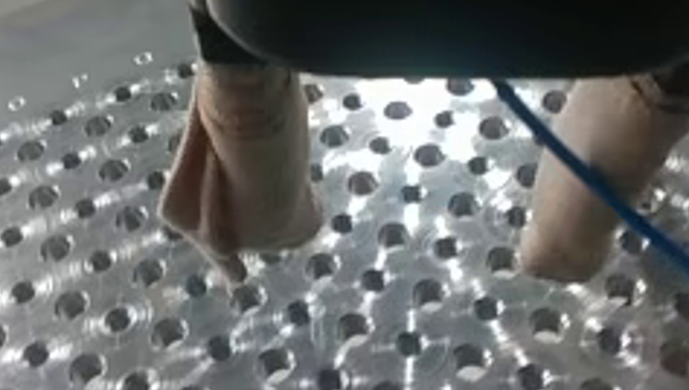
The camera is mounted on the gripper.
(1) What's the range from the camera to the surface at (82, 312)? Give it in millimetres.
Solution: Looks like 223 millimetres.
(2) Any idea how far the surface at (199, 339) is from the surface at (385, 362)? Give it in millimetres.
Solution: That's roughly 45 millimetres.
(3) Would you say the surface at (385, 362) lies more than 84 millimetres from where the camera is?
Solution: yes
(4) Give me the depth of the surface at (39, 388). Give it in millimetres.
Solution: 211 millimetres, roughly.
(5) Give the 3D distance separating the surface at (39, 388) and the surface at (103, 379). Give it in millimetres.
Solution: It's about 15 millimetres.
(6) How far back from the lens is the surface at (408, 228)? Give it in millimetres.
Solution: Estimated at 224 millimetres.
(7) How far into the scene is the surface at (129, 309), counting from the camera? Give it in millimetres.
Solution: 221 millimetres, roughly.
(8) How far away does the surface at (103, 379) sit from the point where this was shot? Give it in millimetres.
Solution: The camera is 210 millimetres from the surface at (103, 379).
